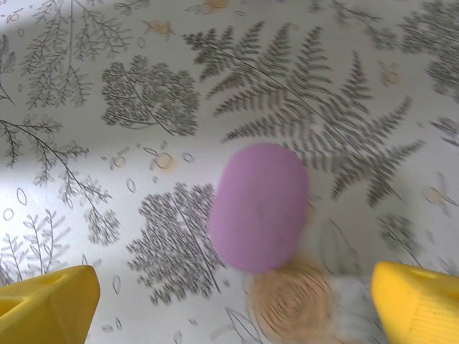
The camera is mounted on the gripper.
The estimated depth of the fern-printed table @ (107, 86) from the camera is 7.0 inches.
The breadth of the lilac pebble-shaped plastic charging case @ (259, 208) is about 1.6 inches.
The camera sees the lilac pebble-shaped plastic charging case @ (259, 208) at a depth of 4.7 inches.
